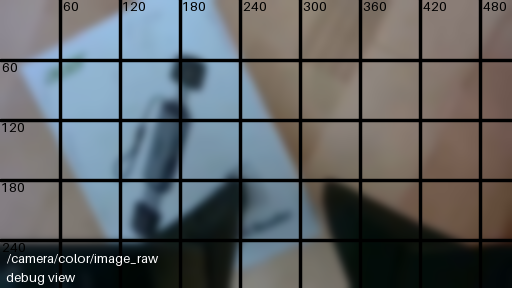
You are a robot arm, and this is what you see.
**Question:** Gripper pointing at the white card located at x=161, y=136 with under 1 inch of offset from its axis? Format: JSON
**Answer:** {"answer": false}

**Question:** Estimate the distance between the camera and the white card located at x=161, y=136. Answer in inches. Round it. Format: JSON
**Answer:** {"answer_in": 4}

